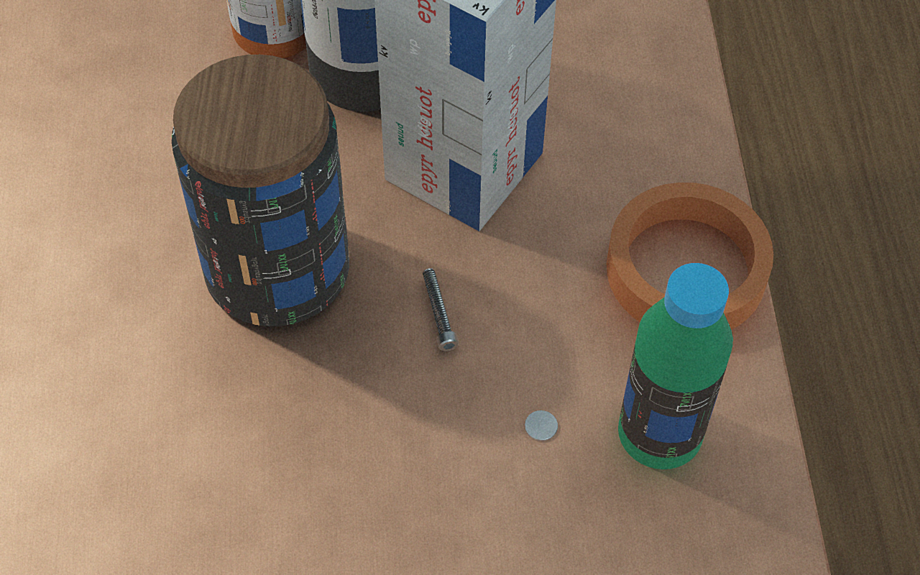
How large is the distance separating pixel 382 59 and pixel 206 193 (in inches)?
5.45

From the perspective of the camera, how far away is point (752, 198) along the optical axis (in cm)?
209.2

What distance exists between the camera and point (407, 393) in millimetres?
877

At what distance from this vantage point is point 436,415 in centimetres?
87.0

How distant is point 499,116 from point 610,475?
8.46 inches

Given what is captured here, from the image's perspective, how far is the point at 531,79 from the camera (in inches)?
34.75

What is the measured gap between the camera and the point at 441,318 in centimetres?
89.3

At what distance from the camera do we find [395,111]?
0.893 metres

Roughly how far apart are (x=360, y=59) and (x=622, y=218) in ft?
0.634

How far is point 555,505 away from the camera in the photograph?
2.755 feet

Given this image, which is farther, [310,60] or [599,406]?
[310,60]

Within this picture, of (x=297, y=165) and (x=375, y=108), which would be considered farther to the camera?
(x=375, y=108)

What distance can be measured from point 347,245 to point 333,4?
14.6 centimetres

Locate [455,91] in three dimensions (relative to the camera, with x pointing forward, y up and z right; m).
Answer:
(0.841, 0.110, -0.003)

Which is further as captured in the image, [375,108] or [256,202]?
[375,108]

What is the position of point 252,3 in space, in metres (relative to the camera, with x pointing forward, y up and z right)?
(0.971, 0.183, -0.134)

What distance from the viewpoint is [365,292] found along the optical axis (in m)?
0.914
